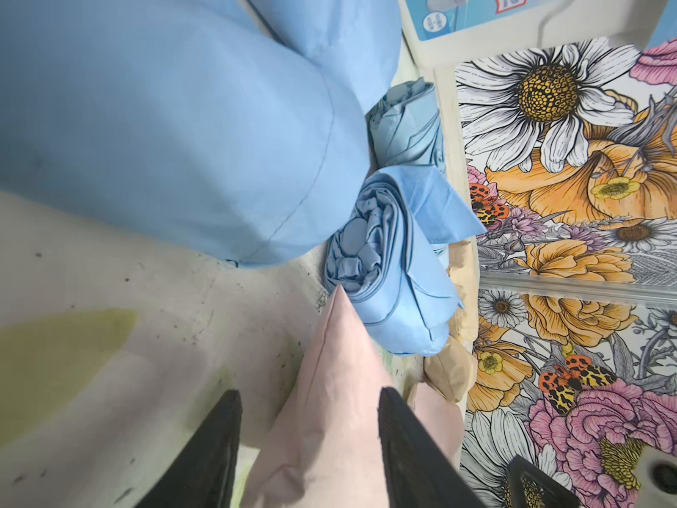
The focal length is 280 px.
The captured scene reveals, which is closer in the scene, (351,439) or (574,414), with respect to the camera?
(351,439)

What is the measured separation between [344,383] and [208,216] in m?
0.075

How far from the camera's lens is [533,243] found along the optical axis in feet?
2.649

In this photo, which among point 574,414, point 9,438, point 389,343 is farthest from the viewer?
point 574,414

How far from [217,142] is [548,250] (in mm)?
945

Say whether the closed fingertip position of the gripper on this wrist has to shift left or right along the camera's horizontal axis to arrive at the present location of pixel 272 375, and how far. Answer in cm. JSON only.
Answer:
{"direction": "left", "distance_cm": 2.3}

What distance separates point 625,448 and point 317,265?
905 millimetres

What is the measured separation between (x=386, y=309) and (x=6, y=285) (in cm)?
14.8

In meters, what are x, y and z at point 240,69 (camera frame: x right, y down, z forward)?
(-0.022, -0.039, 0.061)

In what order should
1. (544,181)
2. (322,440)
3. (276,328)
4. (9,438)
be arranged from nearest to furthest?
(9,438) < (322,440) < (276,328) < (544,181)

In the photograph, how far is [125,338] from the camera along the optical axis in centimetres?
7.9

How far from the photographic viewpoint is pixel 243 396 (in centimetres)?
11.9

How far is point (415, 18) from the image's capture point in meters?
0.240

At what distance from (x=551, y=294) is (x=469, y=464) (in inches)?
19.76

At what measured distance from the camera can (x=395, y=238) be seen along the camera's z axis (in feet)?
0.507

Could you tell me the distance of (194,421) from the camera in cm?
10.0

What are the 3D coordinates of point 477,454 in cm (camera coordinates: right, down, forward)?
(34.5, 47.2, 76.7)

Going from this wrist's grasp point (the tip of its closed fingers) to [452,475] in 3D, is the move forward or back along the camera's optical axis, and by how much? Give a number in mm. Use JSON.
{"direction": "back", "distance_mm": 31}

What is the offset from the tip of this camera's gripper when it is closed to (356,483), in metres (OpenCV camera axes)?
(0.015, 0.031, 0.011)

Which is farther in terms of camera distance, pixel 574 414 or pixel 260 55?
pixel 574 414

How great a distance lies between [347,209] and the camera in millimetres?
106

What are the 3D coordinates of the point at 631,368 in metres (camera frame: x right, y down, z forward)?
(0.691, 0.255, 0.752)

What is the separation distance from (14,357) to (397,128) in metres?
0.198

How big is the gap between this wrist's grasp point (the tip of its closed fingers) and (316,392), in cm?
0.9

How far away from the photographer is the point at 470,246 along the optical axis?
0.392 metres

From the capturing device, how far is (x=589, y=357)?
0.792 metres

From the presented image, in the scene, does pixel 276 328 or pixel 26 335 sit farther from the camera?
pixel 276 328
